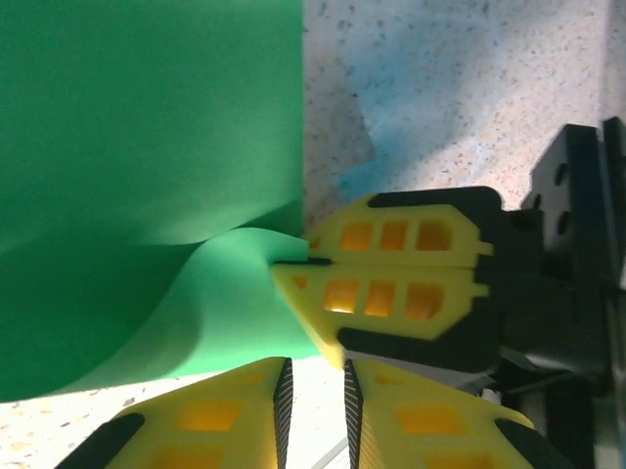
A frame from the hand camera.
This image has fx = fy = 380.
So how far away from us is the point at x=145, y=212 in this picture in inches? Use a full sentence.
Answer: Relative to the camera, the point at x=145, y=212 sits at a depth of 3.5 inches.
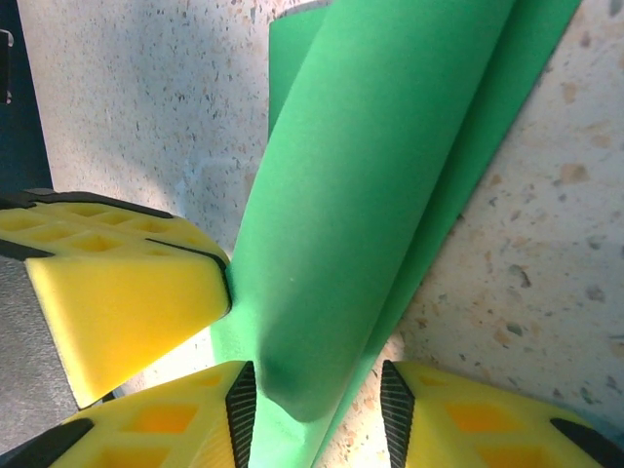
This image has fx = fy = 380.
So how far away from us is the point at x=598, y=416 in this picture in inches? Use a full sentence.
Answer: Relative to the camera, the point at x=598, y=416 sits at a depth of 2.5 inches.
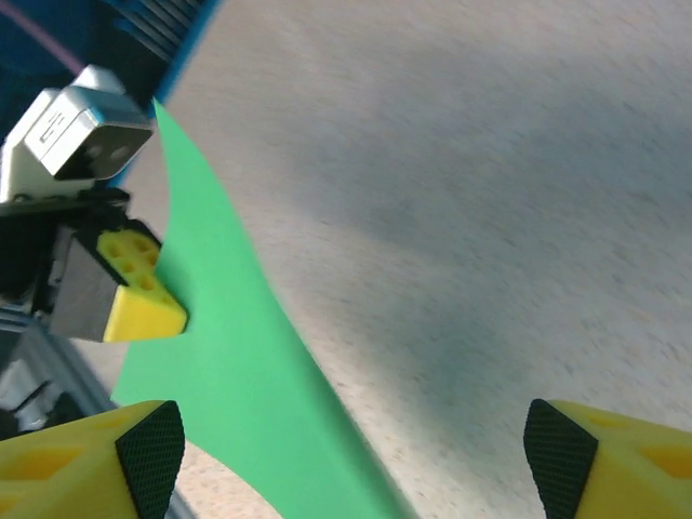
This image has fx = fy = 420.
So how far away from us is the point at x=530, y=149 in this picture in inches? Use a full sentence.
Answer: Relative to the camera, the point at x=530, y=149 sits at a depth of 13.4 inches.
